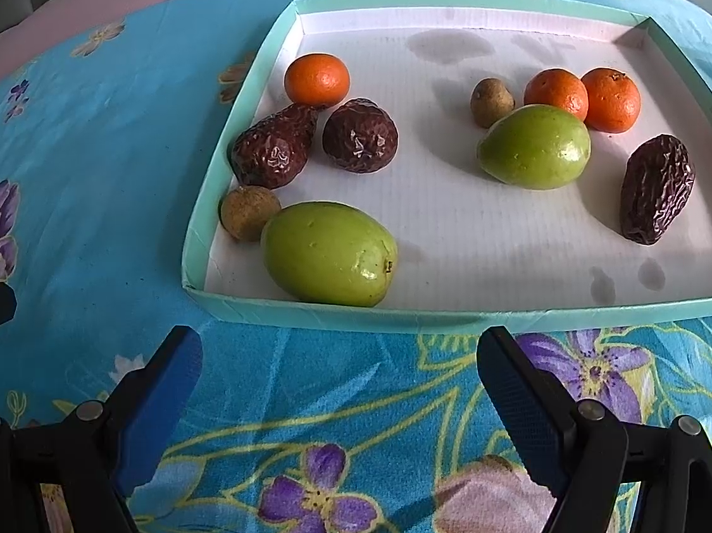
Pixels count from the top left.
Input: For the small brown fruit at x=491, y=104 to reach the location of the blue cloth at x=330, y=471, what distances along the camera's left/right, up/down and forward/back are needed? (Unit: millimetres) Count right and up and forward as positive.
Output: -81, -149, -64
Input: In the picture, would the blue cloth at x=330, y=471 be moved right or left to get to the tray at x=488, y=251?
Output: right
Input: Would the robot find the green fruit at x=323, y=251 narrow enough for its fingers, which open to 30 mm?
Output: no
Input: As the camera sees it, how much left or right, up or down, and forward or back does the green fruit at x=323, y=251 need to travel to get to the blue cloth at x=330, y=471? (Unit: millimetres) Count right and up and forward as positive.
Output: +2, -78, -12
